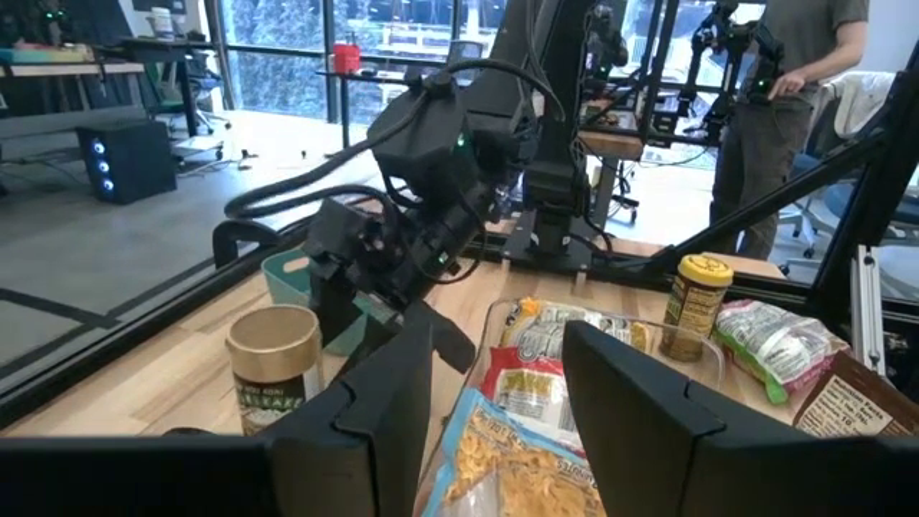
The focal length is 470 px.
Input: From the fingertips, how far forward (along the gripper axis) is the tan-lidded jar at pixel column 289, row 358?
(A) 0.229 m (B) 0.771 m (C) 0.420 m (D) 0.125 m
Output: (D)
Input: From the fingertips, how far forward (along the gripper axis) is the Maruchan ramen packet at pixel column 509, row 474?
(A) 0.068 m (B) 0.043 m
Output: (A)
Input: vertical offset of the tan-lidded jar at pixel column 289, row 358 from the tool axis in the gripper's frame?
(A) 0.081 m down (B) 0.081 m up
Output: (A)
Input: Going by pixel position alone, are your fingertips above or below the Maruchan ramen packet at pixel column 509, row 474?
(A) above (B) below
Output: (A)
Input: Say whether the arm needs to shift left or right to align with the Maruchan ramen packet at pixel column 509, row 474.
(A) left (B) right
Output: (B)
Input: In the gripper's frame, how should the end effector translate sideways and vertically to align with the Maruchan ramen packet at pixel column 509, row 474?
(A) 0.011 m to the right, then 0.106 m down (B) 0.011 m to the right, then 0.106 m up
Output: (A)
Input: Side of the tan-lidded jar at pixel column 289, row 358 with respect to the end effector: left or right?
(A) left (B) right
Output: (A)
